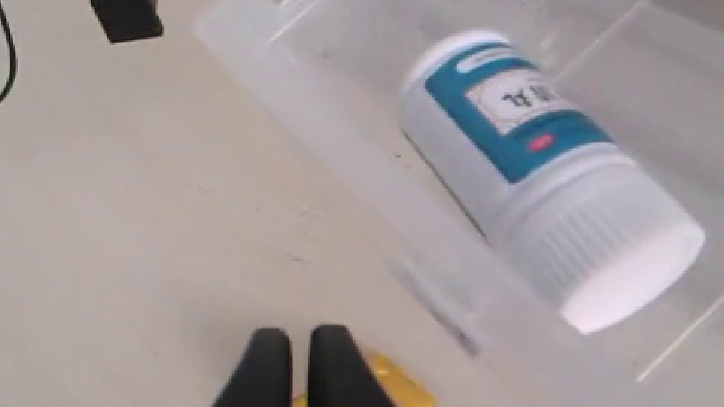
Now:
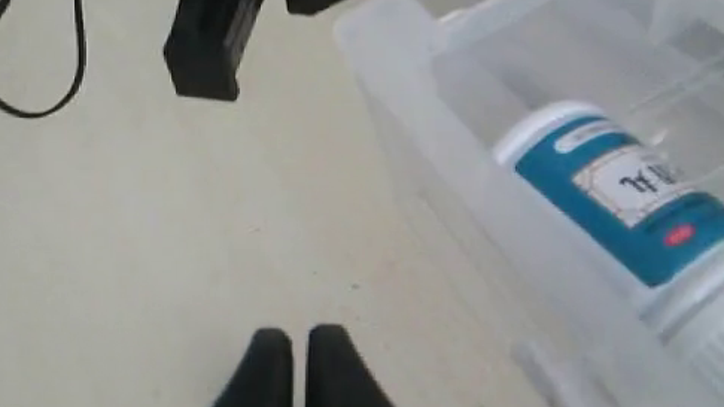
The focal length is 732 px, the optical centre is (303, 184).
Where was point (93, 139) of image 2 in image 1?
[30, 150]
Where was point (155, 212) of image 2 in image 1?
[109, 195]
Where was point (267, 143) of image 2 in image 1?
[195, 109]
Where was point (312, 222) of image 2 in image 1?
[254, 163]
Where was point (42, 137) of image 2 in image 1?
out of view
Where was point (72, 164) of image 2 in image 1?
[17, 177]
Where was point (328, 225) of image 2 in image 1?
[269, 161]
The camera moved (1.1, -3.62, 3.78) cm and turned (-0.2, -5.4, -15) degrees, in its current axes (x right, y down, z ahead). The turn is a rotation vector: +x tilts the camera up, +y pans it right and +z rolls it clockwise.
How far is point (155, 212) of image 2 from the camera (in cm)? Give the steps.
Same point in image 1: (109, 195)
Lens distortion: small
Without the rotation = (109, 195) rotated by (0.2, 5.4, 15) degrees = (184, 152)
Shift in y = 152 − 212 = -60 px
Pixels from centre = 152 − 184 = -32 px
Depth = (focal length × move down − pixels from centre × move ahead) / shift = (732 × (-3.62) − (-32) × 3.78) / (-60) = (-2649.84 − (-120.96)) / (-60) = -2528.88 / (-60) = 42.1 cm
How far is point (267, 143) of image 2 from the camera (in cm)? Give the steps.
Same point in image 1: (195, 109)
Lens distortion: small
Without the rotation = (195, 109) rotated by (0.2, 5.4, 15) degrees = (287, 91)
Shift in y = 91 − 143 = -52 px
Pixels from centre = 91 − 184 = -93 px
Depth = (focal length × move down − pixels from centre × move ahead) / shift = (732 × (-3.62) − (-93) × 3.78) / (-52) = (-2649.84 − (-351.54)) / (-52) = -2298.3 / (-52) = 44.2 cm
